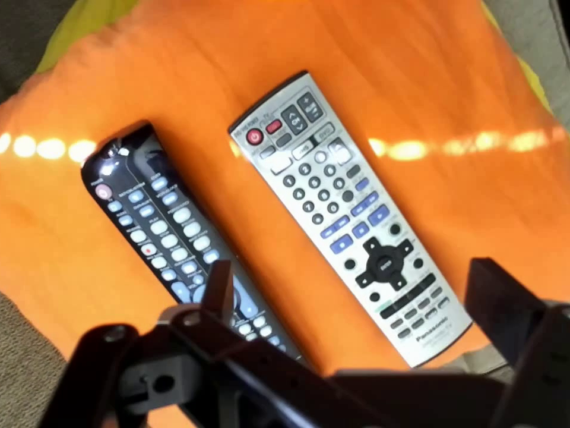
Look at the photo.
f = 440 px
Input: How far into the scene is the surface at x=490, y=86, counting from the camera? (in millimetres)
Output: 254 millimeters
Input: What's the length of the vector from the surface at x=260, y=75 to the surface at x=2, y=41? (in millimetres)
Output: 309 millimeters
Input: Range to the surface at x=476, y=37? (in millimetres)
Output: 253 millimeters
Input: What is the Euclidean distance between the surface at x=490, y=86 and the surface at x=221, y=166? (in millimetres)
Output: 160 millimeters
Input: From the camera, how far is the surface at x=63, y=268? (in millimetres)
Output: 262 millimeters
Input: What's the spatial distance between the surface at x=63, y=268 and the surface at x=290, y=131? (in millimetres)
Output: 162 millimeters
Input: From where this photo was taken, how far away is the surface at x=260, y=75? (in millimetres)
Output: 230 millimeters
